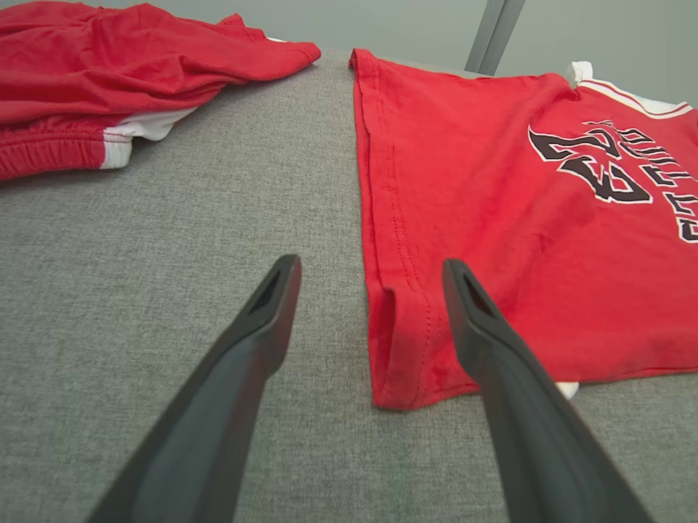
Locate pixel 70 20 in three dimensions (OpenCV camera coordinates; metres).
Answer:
(-0.178, -0.154, 0.217)

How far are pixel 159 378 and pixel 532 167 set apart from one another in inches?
9.44

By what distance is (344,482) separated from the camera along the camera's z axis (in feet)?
0.403

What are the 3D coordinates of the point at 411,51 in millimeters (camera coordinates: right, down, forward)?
(110, -369, 608)

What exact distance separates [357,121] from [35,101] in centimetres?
17.5

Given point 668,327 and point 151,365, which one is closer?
point 151,365

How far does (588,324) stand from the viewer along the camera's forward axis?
166mm

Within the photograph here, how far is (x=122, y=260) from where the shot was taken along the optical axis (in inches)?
6.07

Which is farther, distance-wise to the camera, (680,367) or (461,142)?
(461,142)

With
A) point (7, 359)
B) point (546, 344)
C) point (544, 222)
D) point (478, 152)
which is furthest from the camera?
point (478, 152)

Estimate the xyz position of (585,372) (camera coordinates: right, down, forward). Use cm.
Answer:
(10.0, 4.7, 14.8)

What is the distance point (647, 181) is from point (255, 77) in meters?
0.290

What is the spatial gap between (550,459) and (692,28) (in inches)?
34.89

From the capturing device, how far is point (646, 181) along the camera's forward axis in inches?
9.68

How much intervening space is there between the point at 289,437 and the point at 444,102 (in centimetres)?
25.5

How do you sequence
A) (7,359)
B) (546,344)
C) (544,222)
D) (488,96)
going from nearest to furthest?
(7,359) → (546,344) → (544,222) → (488,96)

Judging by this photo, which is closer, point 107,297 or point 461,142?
point 107,297

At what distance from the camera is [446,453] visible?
13.1 cm

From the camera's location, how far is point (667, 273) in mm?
190

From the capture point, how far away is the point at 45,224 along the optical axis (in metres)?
0.158

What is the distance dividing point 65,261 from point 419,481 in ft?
0.539

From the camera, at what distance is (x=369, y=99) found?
0.258m

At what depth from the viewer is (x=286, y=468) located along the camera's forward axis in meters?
0.122
